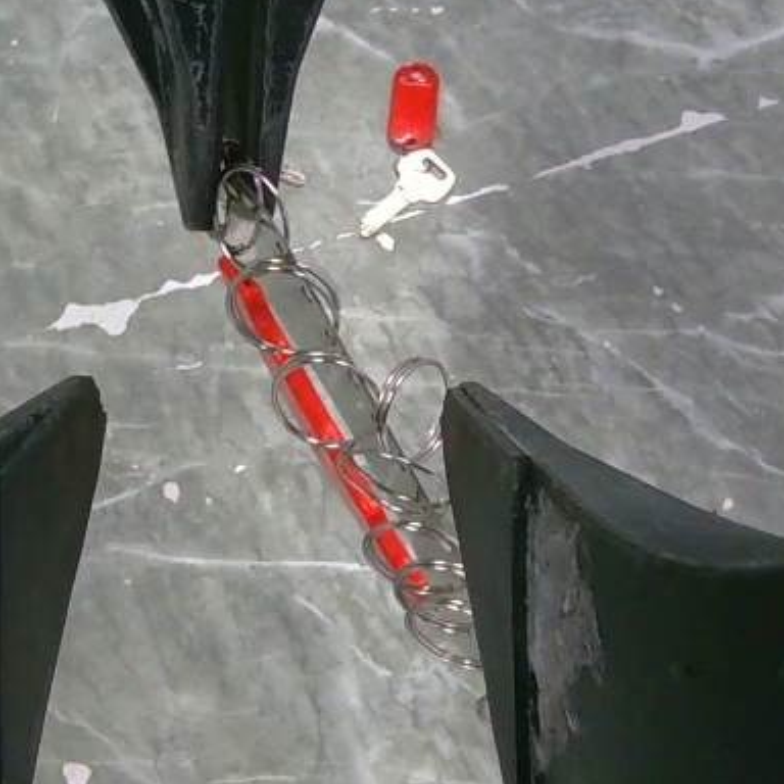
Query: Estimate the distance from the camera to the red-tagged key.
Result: 0.376 meters
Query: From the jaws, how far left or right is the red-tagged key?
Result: 0.054 meters right
